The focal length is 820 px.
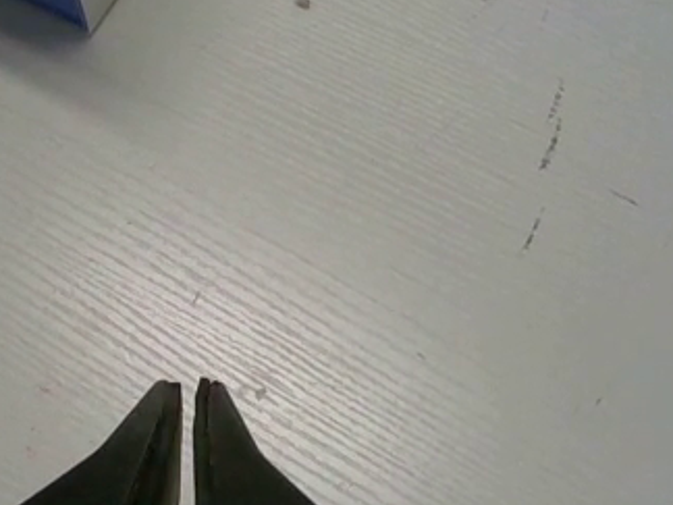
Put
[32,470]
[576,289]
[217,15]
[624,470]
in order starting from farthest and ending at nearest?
1. [217,15]
2. [576,289]
3. [624,470]
4. [32,470]

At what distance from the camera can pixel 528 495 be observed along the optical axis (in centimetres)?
27.7

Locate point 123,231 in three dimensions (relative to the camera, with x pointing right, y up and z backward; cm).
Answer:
(-7.8, 0.8, -29.3)

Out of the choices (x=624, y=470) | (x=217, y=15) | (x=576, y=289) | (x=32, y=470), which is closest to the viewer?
(x=32, y=470)

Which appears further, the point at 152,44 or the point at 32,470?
the point at 152,44

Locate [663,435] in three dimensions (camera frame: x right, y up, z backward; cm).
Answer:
(11.0, -6.3, -28.9)

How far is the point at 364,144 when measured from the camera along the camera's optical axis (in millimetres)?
315

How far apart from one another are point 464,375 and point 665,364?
0.231 ft

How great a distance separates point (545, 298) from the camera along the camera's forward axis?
11.85 inches

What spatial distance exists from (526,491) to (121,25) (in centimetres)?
23.0

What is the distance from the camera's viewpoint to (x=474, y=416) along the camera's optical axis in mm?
284

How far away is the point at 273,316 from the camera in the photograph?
0.944 feet

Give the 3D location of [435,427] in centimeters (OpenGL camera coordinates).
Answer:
(3.3, -6.0, -28.1)

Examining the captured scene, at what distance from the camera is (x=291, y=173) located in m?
0.307

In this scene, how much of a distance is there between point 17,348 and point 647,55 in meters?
0.264

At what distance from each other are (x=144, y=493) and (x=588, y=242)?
249mm

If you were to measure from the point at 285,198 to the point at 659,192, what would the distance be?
138 millimetres

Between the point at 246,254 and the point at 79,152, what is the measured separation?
0.075m

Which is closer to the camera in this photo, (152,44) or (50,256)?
(50,256)

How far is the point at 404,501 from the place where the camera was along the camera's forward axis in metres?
0.271

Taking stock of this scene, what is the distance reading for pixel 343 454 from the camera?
274 millimetres

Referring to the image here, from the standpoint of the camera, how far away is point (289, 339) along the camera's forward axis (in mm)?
286
